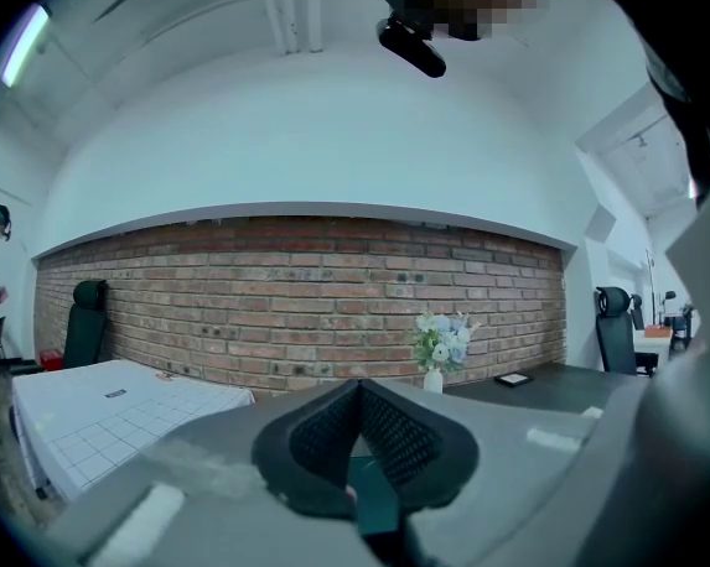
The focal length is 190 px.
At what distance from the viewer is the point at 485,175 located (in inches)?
25.68

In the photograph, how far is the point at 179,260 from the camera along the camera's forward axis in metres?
0.637

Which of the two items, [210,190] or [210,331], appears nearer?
[210,190]

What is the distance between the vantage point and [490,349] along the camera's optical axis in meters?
0.702

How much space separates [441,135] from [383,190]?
0.444 metres

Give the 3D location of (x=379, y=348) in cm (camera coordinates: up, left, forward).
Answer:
(-23.9, -9.1, 66.2)

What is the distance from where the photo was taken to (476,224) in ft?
2.226

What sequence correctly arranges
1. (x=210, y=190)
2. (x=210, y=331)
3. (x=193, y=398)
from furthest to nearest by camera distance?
1. (x=210, y=331)
2. (x=210, y=190)
3. (x=193, y=398)

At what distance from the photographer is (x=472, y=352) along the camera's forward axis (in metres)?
0.693

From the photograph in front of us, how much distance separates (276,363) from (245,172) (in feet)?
2.358

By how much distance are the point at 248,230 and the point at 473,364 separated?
1.093m

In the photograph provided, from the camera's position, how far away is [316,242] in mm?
697

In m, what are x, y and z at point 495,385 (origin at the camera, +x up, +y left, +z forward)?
(-0.417, -0.571, 0.605)

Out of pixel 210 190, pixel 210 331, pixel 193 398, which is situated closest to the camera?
pixel 193 398

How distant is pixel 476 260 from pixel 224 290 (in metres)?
1.063

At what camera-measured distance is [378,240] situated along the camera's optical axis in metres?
0.719

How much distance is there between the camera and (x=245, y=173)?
57.3cm

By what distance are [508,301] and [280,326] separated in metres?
1.003

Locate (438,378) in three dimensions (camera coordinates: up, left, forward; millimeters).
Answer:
(-304, -266, 536)

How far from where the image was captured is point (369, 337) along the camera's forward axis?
2.182 feet

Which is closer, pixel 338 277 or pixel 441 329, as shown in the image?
pixel 441 329

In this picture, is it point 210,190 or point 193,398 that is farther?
point 210,190

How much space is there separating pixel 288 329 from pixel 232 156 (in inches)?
28.56
